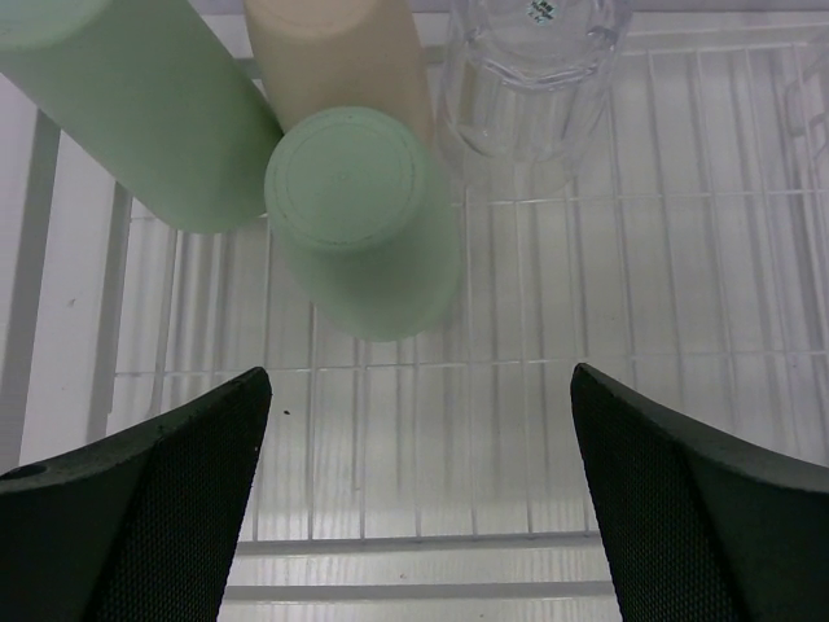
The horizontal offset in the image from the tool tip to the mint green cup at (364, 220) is 1.6 cm left.
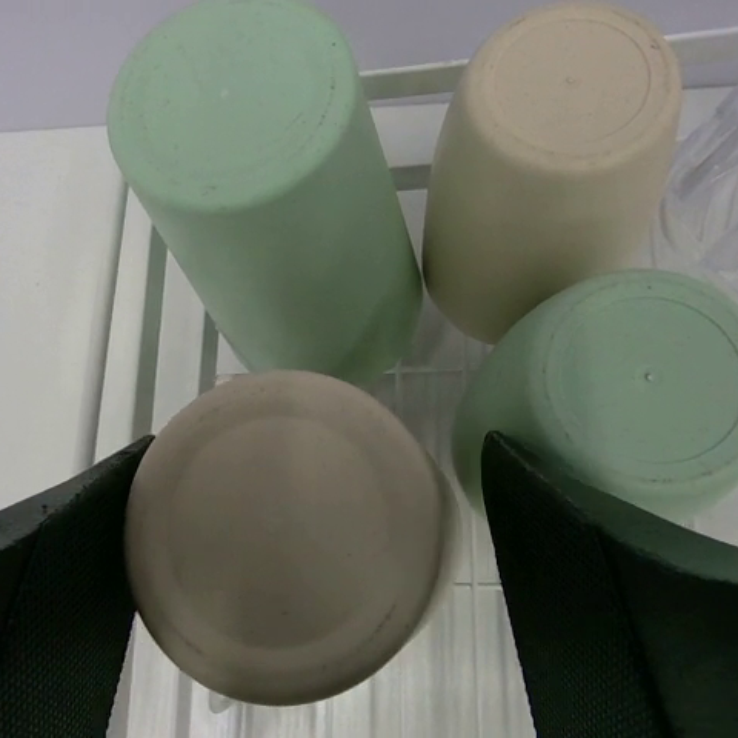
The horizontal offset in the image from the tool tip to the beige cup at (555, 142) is 5.8 cm right.
